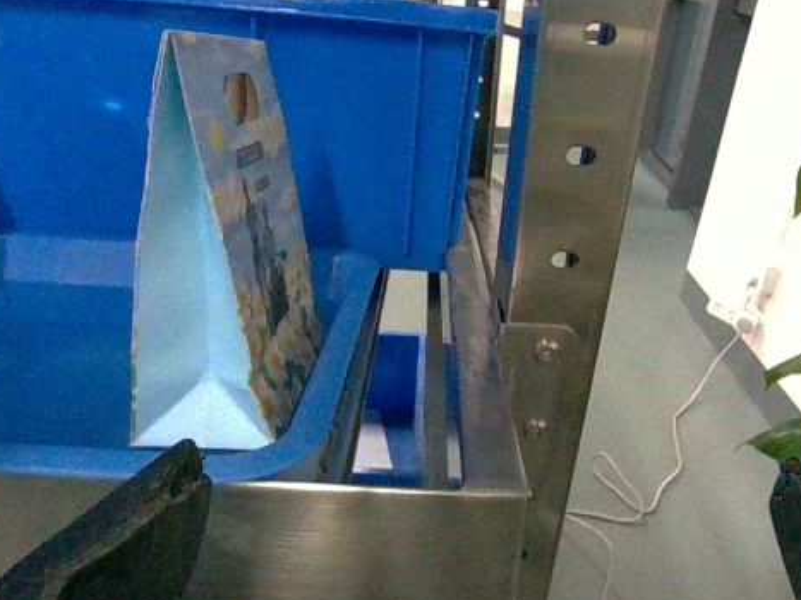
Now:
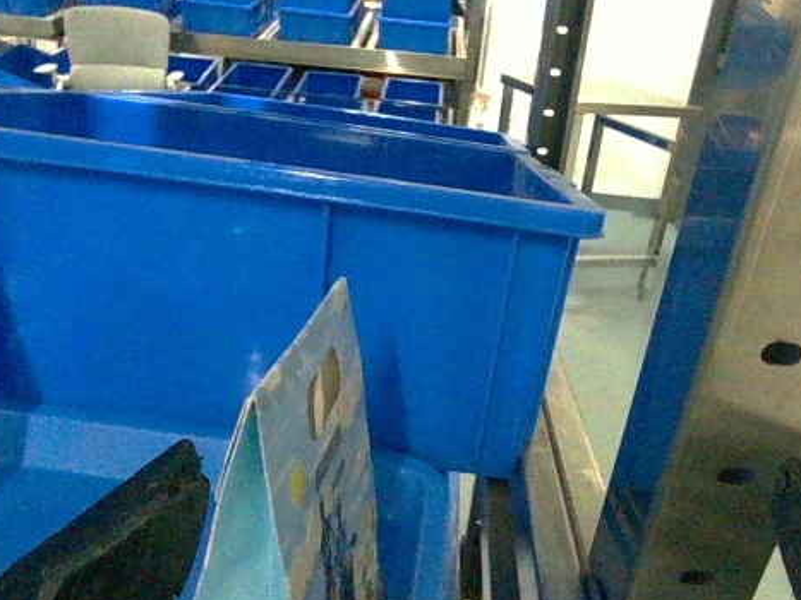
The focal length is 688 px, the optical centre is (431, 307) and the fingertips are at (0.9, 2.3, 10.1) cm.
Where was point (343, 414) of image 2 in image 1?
[264, 138]
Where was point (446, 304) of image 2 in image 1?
[368, 106]
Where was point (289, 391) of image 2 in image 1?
[204, 57]
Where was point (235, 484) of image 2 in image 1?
[163, 114]
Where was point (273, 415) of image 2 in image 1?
[188, 60]
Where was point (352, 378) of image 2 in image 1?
[272, 118]
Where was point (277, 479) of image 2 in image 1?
[194, 107]
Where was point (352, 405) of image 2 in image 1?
[274, 142]
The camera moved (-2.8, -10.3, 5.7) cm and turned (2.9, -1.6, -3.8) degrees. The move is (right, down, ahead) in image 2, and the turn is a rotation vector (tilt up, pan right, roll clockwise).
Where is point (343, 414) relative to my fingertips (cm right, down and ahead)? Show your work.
Match in image 1: (264, 138)
Lens distortion: small
Without the rotation = (264, 138) rotated by (-2.9, 1.6, 3.8) degrees = (296, 166)
Disparity in y = 166 - 414 = -248 px
Pixels from centre = 166 - 307 = -141 px
Depth = (focal length · move down - pixels from centre · move ahead) / disparity = (688 · (-10.3) - (-141) · 5.7) / (-248) = (-7086.4 - (-803.7)) / (-248) = -6282.7 / (-248) = 25.3 cm
Right of the camera = (x - centre x) · depth / focal length = (343 - 431) · 25.3 / 688 = -3.2 cm
Down from the camera = (y - centre y) · depth / focal length = (414 - 307) · 25.3 / 688 = 3.9 cm
Offset = (right, down, depth) - fingertips = (-3.2, 3.9, 25.3) - (0.9, 2.3, 10.1) = (-4.1, 1.6, 15.2) cm
Between the fingers? no
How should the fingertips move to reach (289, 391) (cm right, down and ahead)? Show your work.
Match in image 1: (204, 57)
Lens distortion: small
Without the rotation = (204, 57) rotated by (-2.9, 1.6, 3.8) degrees = (244, 84)
Disparity in y = 84 - 391 = -307 px
Pixels from centre = 84 - 307 = -223 px
Depth = (focal length · move down - pixels from centre · move ahead) / disparity = (688 · (-10.3) - (-223) · 5.7) / (-307) = (-7086.4 - (-1271.1)) / (-307) = -5815.3 / (-307) = 18.9 cm
Right of the camera = (x - centre x) · depth / focal length = (289 - 431) · 18.9 / 688 = -3.9 cm
Down from the camera = (y - centre y) · depth / focal length = (391 - 307) · 18.9 / 688 = 2.3 cm
Offset = (right, down, depth) - fingertips = (-3.9, 2.3, 18.9) - (0.9, 2.3, 10.1) = (-4.8, 0.0, 8.8) cm
Between the fingers? no
